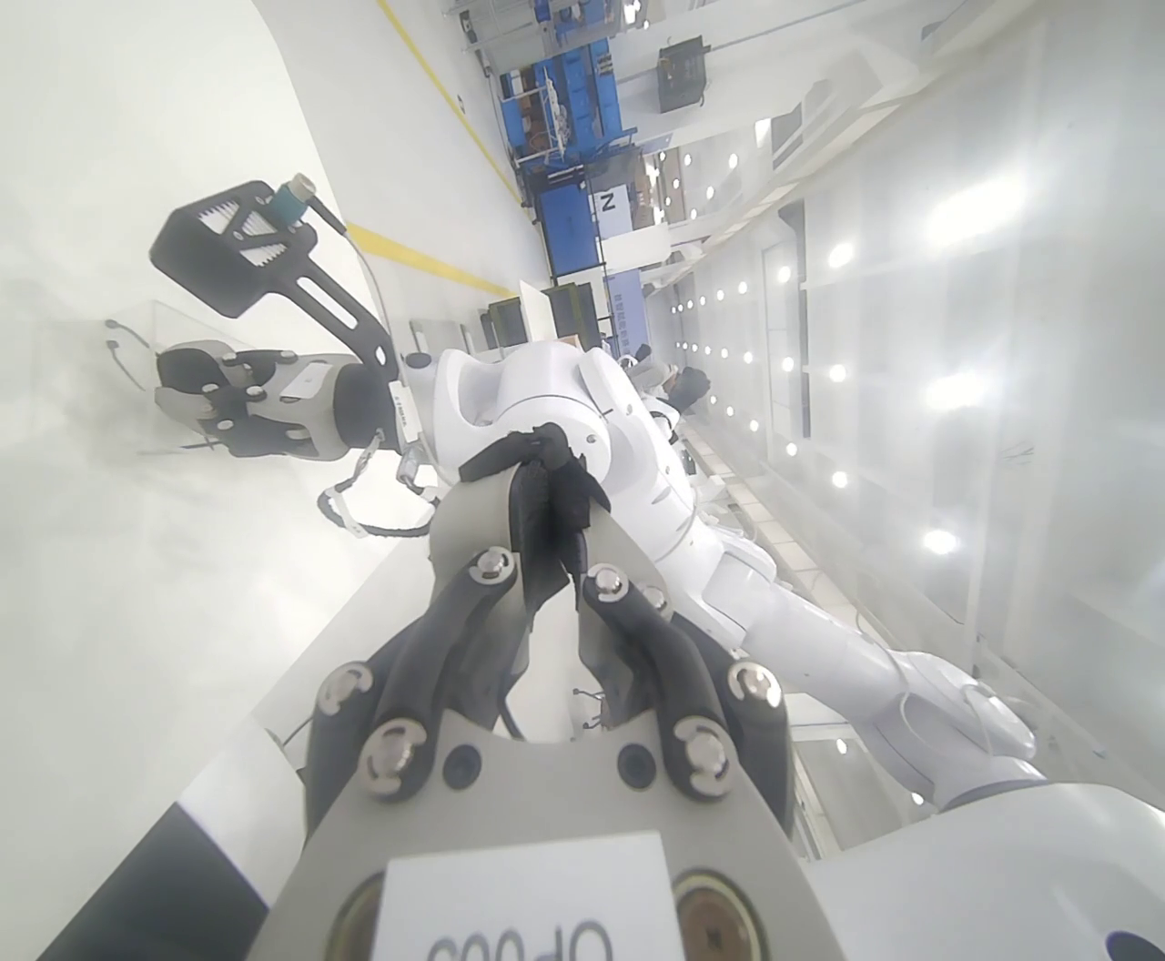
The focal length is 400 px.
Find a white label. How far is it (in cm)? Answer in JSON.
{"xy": [519, 895], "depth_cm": 4.8}
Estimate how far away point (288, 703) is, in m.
1.06
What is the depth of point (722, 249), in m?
6.10
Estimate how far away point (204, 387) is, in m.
0.25
